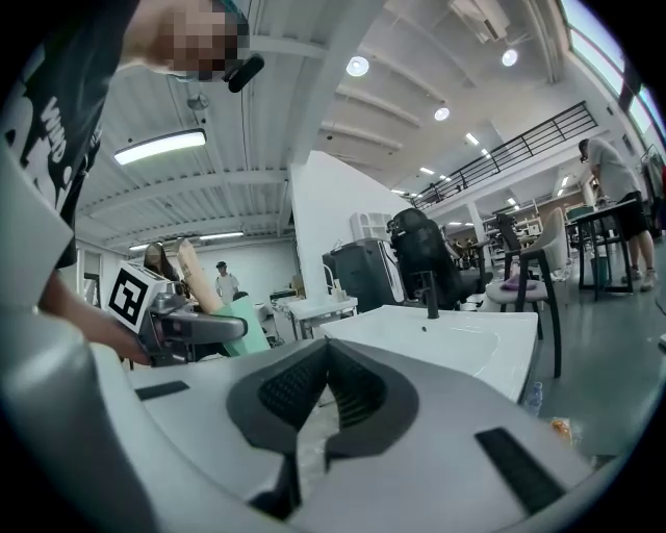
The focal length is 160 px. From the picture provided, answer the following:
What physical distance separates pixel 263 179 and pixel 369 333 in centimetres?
267.4

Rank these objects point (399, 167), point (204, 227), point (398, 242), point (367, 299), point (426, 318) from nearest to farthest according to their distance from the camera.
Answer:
point (426, 318) → point (398, 242) → point (367, 299) → point (204, 227) → point (399, 167)

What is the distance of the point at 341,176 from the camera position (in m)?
3.27

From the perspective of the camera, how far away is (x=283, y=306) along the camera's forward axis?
74.87 inches

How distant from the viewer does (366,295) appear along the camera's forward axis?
1609 millimetres

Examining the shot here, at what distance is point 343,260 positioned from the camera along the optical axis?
1814 mm

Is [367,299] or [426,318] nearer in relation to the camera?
[426,318]

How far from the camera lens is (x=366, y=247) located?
5.377 feet

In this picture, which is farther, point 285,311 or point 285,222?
point 285,222

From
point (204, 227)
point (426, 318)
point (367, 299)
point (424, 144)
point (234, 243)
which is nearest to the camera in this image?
point (426, 318)

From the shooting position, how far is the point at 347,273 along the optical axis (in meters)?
1.78

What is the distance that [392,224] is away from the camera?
3.954 feet

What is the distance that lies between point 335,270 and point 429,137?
697.4cm

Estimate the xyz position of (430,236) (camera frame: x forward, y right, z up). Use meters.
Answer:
(0.945, 0.651, 0.185)

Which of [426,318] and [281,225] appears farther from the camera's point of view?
[281,225]

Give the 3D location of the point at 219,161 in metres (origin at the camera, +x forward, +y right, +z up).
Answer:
(1.728, -1.625, 1.470)

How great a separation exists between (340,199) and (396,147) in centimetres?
528.3

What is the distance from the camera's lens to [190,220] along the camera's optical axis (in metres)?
3.05

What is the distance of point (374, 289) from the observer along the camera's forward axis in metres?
1.60

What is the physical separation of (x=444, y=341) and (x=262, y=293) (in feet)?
16.26

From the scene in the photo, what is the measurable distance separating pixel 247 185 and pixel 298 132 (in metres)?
1.58

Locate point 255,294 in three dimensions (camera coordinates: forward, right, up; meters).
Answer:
(4.526, -2.373, -0.911)

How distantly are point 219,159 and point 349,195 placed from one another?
2.50 metres
